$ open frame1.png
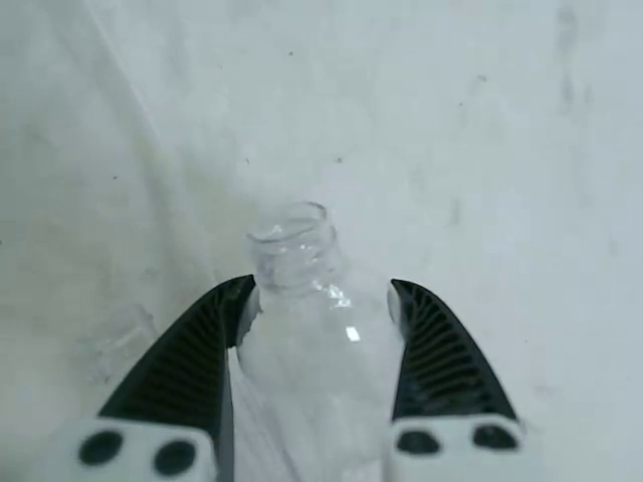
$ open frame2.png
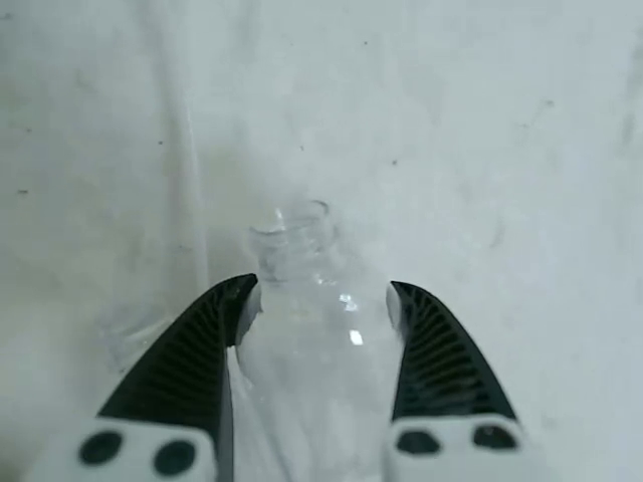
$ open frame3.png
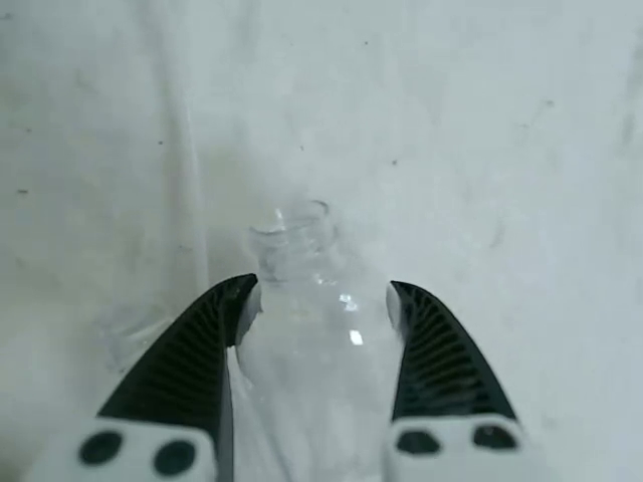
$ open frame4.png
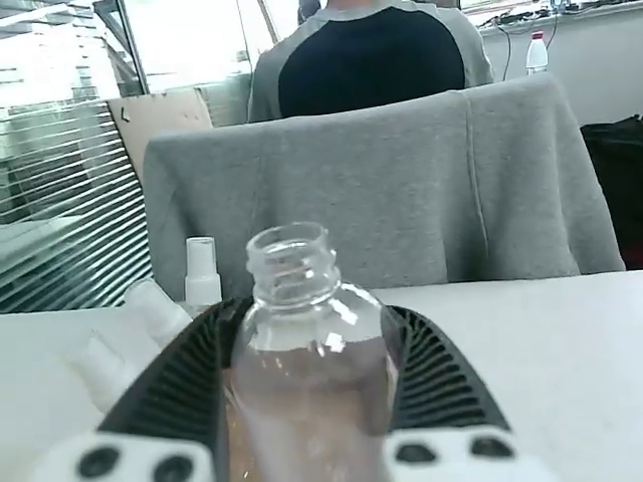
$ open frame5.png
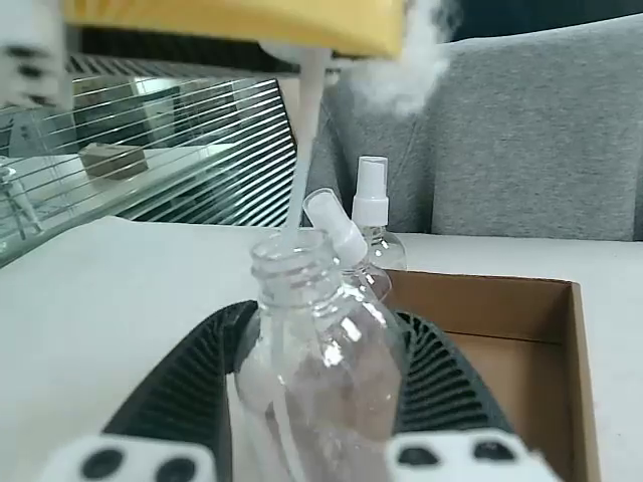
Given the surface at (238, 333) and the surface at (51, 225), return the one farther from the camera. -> The surface at (51, 225).
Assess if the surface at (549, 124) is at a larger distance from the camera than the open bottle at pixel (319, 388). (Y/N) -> Y.
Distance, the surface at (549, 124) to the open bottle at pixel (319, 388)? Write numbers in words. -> Forty-one centimetres.
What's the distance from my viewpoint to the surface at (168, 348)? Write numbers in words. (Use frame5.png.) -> Thirty-eight centimetres.
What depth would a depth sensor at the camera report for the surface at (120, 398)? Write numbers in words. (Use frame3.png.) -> Nine centimetres.
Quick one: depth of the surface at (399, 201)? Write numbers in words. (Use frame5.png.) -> Fifty-seven centimetres.
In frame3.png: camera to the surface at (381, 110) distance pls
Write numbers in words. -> Fifteen centimetres.
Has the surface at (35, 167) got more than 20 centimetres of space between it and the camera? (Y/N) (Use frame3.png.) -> N.
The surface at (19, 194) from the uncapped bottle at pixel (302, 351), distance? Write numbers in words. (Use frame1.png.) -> Ten centimetres.
